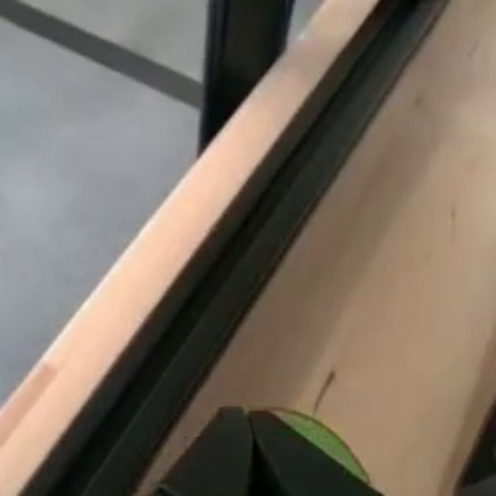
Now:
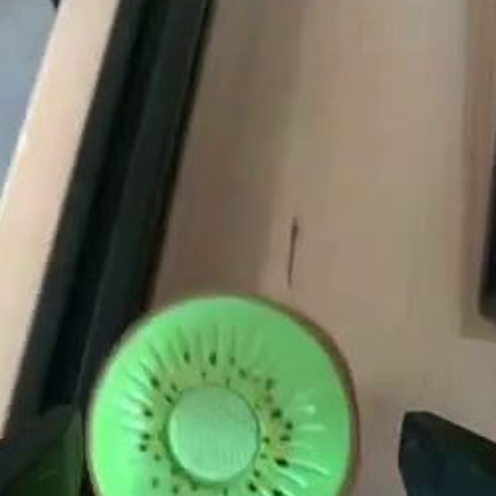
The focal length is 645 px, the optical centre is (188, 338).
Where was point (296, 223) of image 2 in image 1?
[334, 371]
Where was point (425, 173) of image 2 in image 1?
[446, 373]
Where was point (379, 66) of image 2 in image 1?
[437, 280]
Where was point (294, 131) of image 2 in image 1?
[356, 304]
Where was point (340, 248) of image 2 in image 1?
[361, 405]
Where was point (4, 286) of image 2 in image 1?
[93, 334]
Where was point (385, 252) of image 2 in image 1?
[395, 421]
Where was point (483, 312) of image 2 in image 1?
out of view
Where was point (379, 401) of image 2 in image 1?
out of view
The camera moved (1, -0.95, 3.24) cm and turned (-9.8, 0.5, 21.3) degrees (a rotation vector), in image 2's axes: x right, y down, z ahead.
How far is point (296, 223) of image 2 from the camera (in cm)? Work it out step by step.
Same point in image 1: (334, 371)
Lens distortion: small
Corrected for the turn = (334, 371) rotated by (9.8, -0.5, -21.3) degrees = (312, 208)
Disparity in x = 312 − 296 = 16 px
Pixels from centre = 312 − 188 = 124 px
Depth = (focal length × move right − pixels from centre × move ahead) / disparity = (645 × 1 − 124 × 3.24) / 16 = (645 − 401.76) / 16 = 243.24 / 16 = 15.2 cm
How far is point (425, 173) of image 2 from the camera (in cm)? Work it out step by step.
Same point in image 1: (446, 373)
Lens distortion: small
Corrected for the turn = (446, 373) rotated by (9.8, -0.5, -21.3) degrees = (419, 168)
Disparity in x = 419 − 425 = -6 px, too small to triangulate
Depth by eye ≈ 15.0 cm
